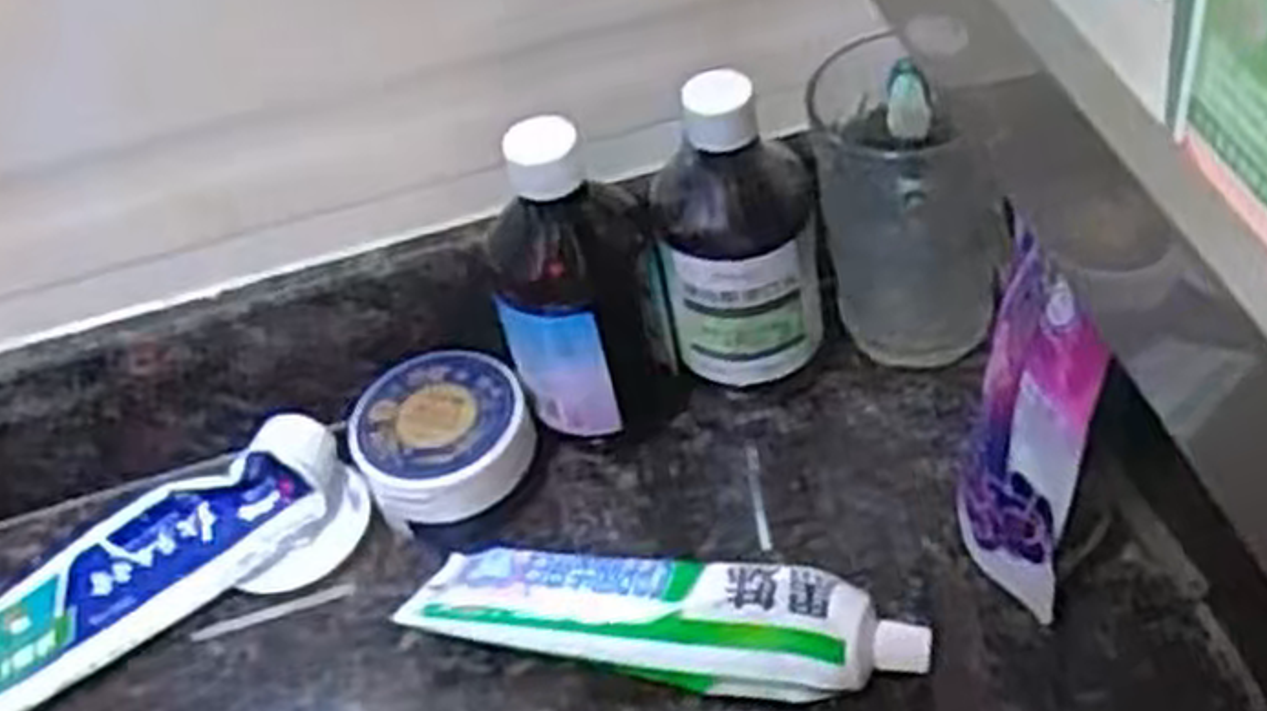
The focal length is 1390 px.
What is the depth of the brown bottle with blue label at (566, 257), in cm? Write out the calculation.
Opposite edges: (542, 114), (600, 441)
Actual size ≈ 12.8 cm
Size in pixels = √((600 - 542)² + (441 - 114)²) = 332 px
Distance from the camera = focal length × actual size / size in pixels = 1390 × 12.8 / 332 = 53.6 cm
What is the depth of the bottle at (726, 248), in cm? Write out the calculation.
Opposite edges: (707, 70), (762, 387)
Actual size ≈ 12.8 cm
Size in pixels = √((762 - 707)² + (387 - 70)²) = 322 px
Distance from the camera = focal length × actual size / size in pixels = 1390 × 12.8 / 322 = 55.3 cm
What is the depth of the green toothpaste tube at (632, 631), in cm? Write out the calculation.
Opposite edges: (396, 611), (932, 644)
Actual size ≈ 19.0 cm
Size in pixels = √((932 - 396)² + (644 - 611)²) = 537 px
Distance from the camera = focal length × actual size / size in pixels = 1390 × 19.0 / 537 = 49.2 cm
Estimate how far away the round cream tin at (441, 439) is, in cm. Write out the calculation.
Opposite edges: (346, 439), (538, 439)
Actual size ≈ 7.6 cm
Size in pixels = 538 - 346 = 192 px
Distance from the camera = focal length × actual size / size in pixels = 1390 × 7.6 / 192 = 55.0 cm
